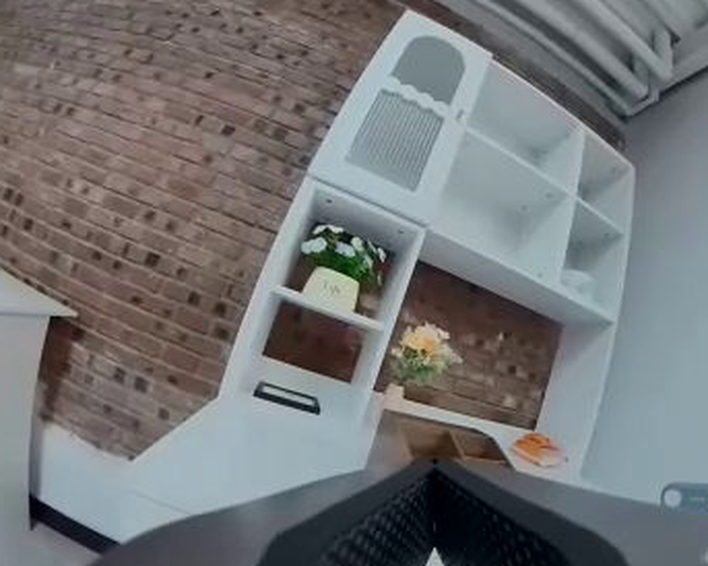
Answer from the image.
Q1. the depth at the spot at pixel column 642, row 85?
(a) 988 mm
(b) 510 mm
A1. a

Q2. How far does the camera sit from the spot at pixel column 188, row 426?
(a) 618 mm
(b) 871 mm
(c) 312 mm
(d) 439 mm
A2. d

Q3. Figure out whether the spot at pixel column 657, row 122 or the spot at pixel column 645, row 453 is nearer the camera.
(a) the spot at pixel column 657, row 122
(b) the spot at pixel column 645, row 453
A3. b

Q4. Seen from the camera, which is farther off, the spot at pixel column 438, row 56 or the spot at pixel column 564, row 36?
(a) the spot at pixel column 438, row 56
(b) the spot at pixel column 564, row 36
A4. b

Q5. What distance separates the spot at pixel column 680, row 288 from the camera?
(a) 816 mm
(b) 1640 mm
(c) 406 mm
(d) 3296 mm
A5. a

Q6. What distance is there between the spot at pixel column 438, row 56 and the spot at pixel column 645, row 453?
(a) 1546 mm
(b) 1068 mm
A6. a

